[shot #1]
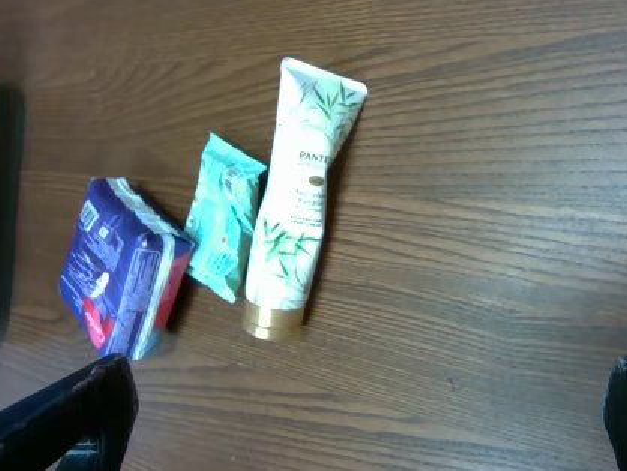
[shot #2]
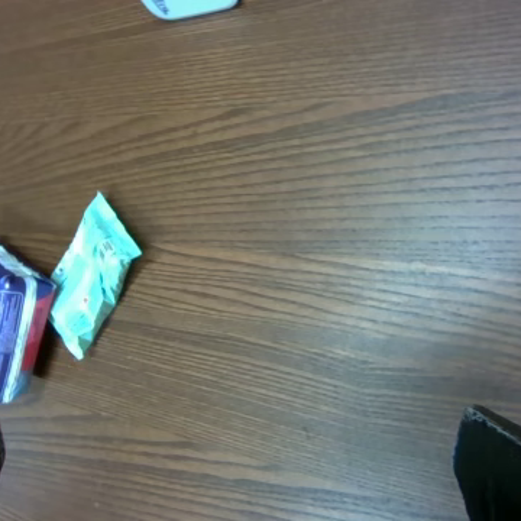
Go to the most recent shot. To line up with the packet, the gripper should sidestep left.
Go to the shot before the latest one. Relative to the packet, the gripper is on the right.
